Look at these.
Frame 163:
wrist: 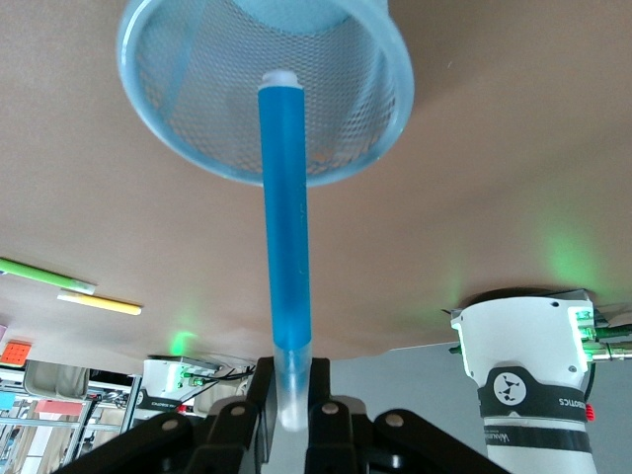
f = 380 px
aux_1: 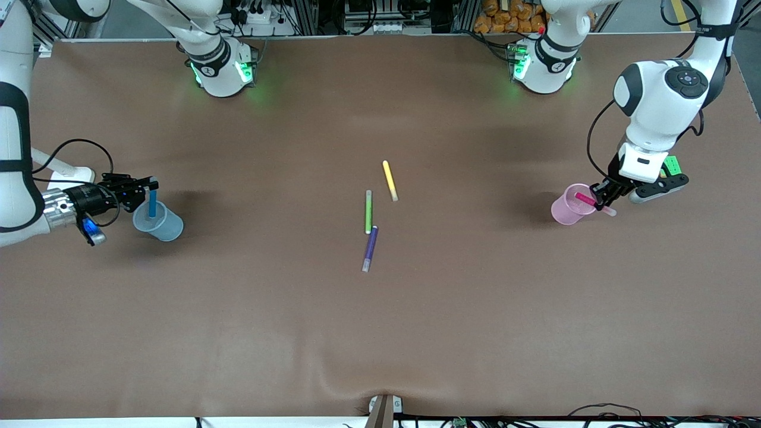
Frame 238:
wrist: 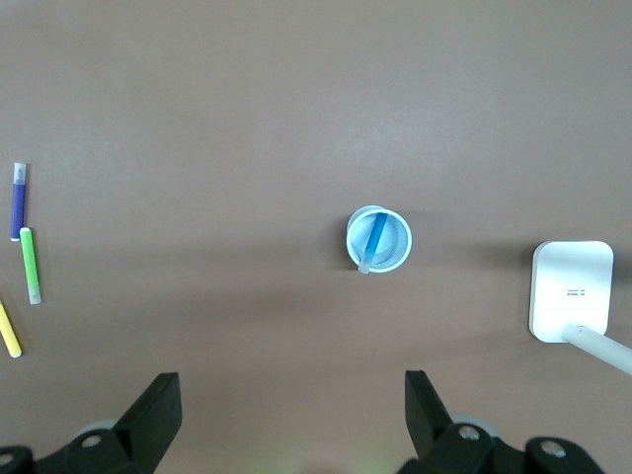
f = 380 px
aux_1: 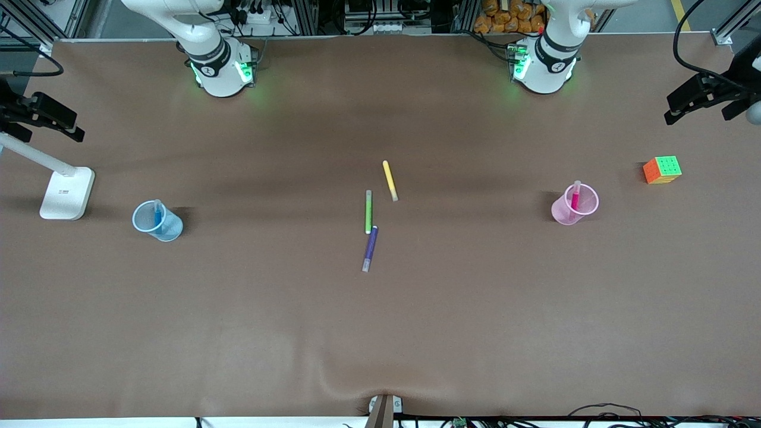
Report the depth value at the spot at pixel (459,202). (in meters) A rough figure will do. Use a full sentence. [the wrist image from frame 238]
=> The z-distance from the camera to the spot at pixel (459,202) is 0.61 meters.
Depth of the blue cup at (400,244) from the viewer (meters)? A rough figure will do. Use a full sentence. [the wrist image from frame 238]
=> From where the picture was taken, the blue cup at (400,244) is about 0.56 meters away.
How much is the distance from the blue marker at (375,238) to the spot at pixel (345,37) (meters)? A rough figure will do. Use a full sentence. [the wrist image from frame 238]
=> The distance separating the blue marker at (375,238) and the spot at pixel (345,37) is roughly 0.31 meters.
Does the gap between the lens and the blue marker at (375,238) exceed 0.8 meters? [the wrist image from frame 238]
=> No.
